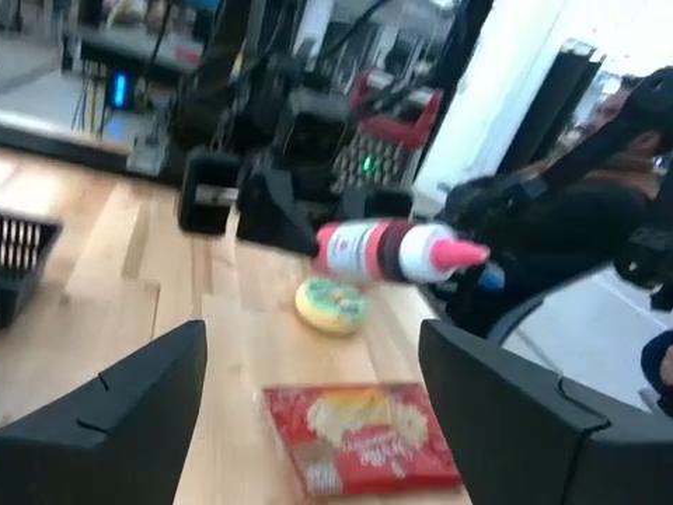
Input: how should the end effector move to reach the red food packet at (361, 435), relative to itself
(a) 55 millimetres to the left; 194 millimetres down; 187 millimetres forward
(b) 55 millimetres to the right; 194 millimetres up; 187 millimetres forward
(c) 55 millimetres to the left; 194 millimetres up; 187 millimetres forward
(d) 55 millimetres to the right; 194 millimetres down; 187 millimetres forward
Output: d
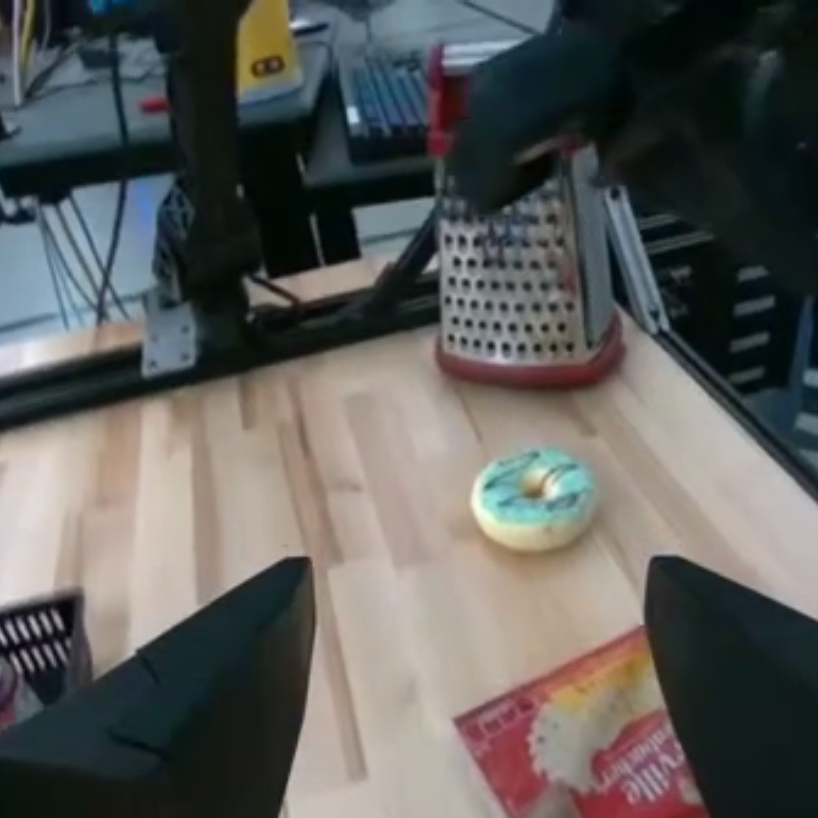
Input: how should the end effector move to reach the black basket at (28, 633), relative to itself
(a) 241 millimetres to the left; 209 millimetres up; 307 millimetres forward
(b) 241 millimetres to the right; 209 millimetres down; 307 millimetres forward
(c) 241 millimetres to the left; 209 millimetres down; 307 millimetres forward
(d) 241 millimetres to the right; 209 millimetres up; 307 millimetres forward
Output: c
